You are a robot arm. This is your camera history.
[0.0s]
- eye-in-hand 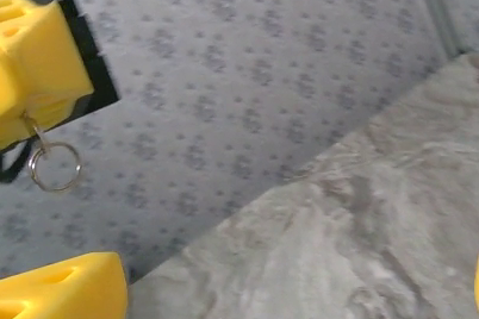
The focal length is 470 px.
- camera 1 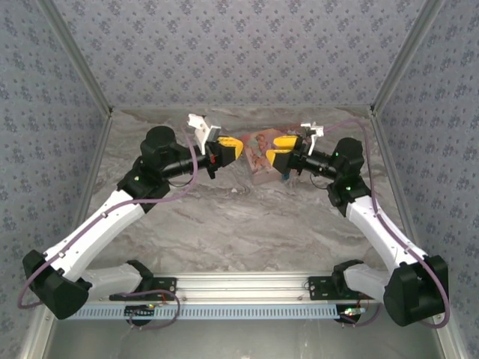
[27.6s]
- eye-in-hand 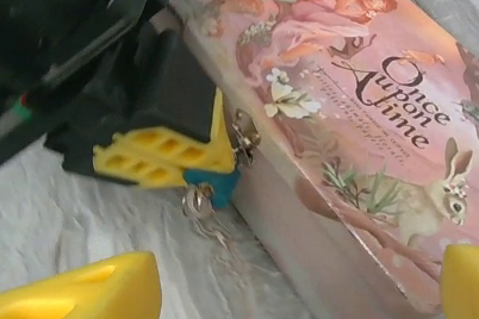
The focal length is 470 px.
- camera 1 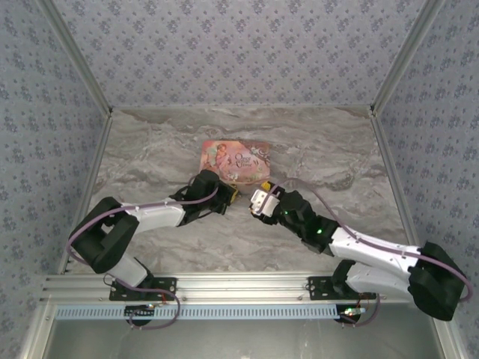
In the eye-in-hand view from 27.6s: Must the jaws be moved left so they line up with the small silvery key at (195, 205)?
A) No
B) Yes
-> B)
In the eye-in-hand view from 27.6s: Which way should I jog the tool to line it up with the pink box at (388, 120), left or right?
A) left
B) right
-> B)
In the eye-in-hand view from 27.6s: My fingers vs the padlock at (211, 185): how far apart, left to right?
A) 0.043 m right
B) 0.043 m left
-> B)
